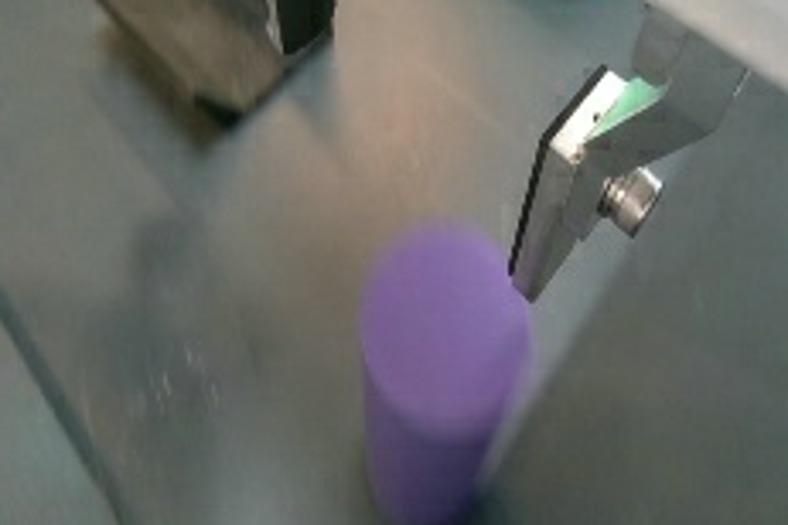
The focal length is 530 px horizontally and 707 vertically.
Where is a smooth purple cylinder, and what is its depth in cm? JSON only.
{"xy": [445, 328], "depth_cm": 15.3}
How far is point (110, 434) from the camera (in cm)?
24.2
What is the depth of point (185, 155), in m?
0.313
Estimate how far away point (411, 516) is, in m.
0.207
